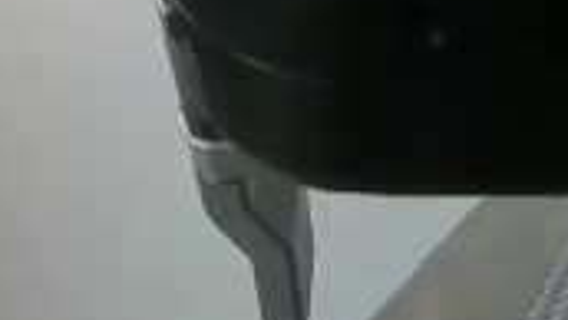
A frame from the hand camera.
What is the distance between the camera and the spot at [206, 275]? (in m) No need to be exact.
Answer: 1.5 metres
What is the distance between the camera and the spot at [401, 209]? (in m) No need to be exact.
Answer: 1.3 metres
What is the distance between the camera and the spot at [51, 1]? (in m) No need to be exact.
Answer: 1.5 metres
What is the distance between the camera and the spot at [127, 107]? (in m) No need to be exact.
Answer: 1.4 metres
What is the distance between the camera and the spot at [14, 179]? (in m) No need to be exact.
Answer: 1.6 metres
What is the distance between the camera and the spot at [28, 186]? (in m) No need to be exact.
Answer: 1.6 metres
If I'm looking through this camera, how far away is the spot at [183, 216]? (in m) No need to be exact.
Answer: 1.5 metres
Tell me how far it is between the spot at [14, 179] and the spot at [206, 275]. (in m) No need to be exact.
Answer: 0.3 metres
